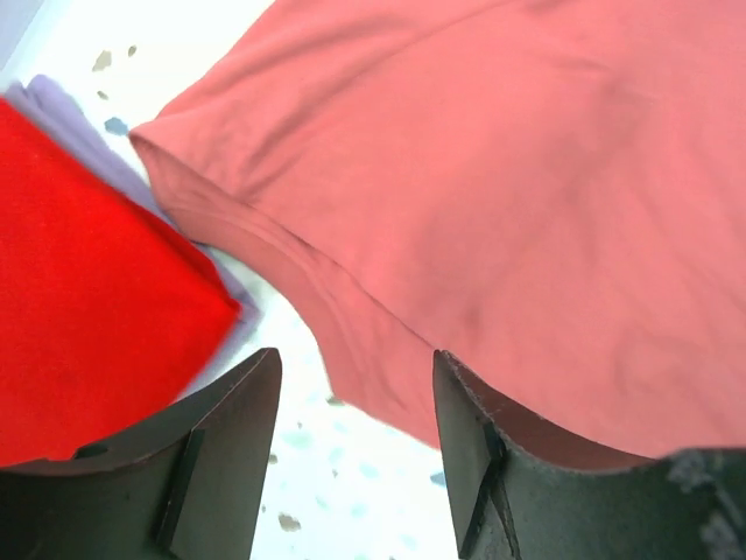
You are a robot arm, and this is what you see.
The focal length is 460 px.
In this image, the cloth at 498,183 sits on the gripper's right.
Depth-wise, along the approach, the cloth at 498,183 lies in front of the fingers by fifteen centimetres.
